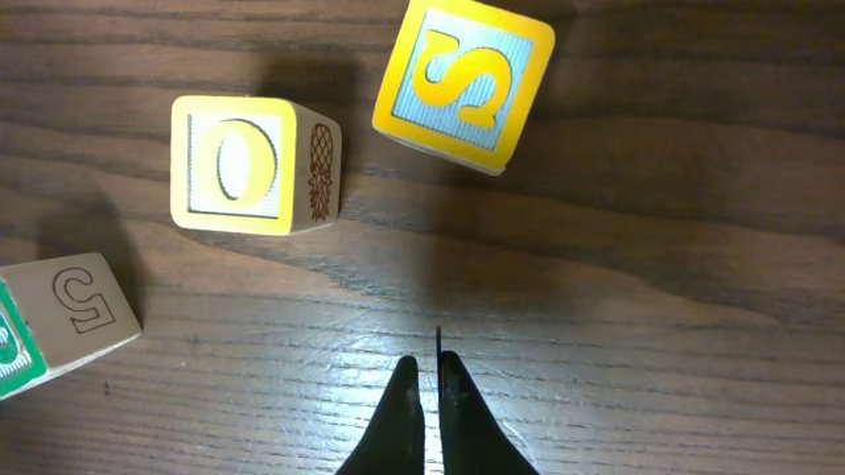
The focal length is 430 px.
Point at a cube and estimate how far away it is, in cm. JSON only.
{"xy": [470, 54], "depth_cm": 8.4}
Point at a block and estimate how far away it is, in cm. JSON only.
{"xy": [254, 144], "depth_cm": 9.2}
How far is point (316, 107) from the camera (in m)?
0.121
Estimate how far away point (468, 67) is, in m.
0.084
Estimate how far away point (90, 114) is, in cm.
13.2
